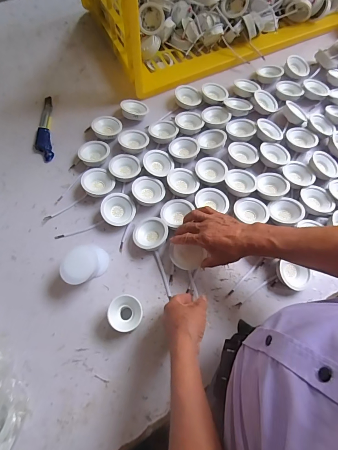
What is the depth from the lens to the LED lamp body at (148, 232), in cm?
58.7
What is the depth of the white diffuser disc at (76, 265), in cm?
52.2
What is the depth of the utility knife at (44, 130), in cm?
71.6
